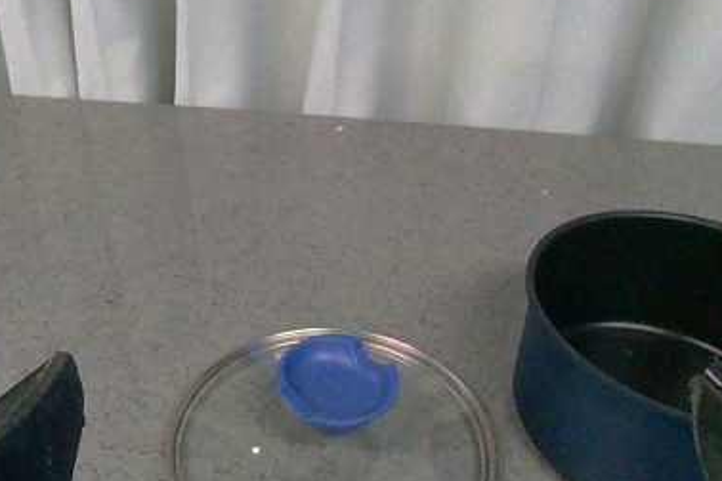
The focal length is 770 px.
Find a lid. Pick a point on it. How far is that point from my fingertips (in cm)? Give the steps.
Where the fingertips would meet: pixel (376, 386), depth ≈ 10.2 cm
Lid: pixel (335, 462), depth ≈ 39.2 cm
Forward = object depth − fingertip depth = 39.2 − 10.2 = 29.0 cm
Right of the fingertips ≈ 0.4 cm
Down from the fingertips ≈ 10.1 cm
Total distance = √(forward² + right² + down²) = √(29.0² + 0.4² + 10.1²) = 30.7 cm
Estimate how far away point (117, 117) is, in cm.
75.4
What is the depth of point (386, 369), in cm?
37.3
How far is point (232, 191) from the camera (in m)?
0.630
